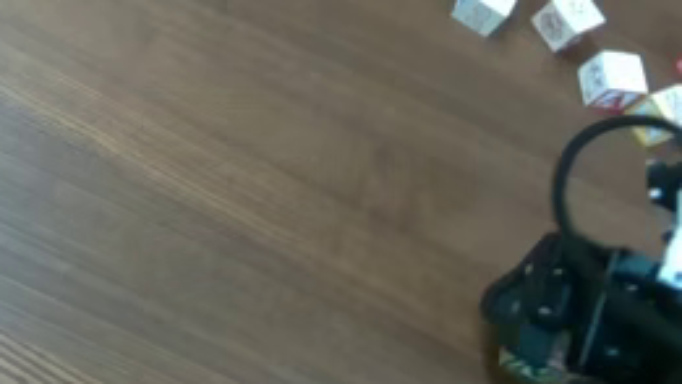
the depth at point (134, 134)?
52 centimeters
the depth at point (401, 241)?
56 centimeters
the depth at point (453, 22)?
64 centimeters
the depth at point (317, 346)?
51 centimeters
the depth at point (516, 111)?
63 centimeters
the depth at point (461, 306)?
56 centimeters
